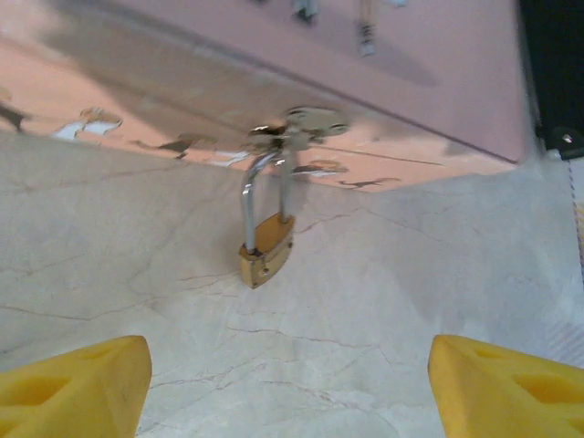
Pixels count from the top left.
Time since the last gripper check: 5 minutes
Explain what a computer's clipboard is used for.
A computer's clipboard temporarily stores copied or cut data so it can be pasted elsewhere.
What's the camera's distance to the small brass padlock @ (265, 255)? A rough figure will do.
6 inches
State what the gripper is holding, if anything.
Nothing at all.
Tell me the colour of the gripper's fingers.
The gripper's fingers are yellow.
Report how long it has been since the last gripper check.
It has been 5 minutes since the last gripper check.
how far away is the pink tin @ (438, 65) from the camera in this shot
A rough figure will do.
5 inches
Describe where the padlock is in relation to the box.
The padlock is hanging from the metal latch on the front of the box.
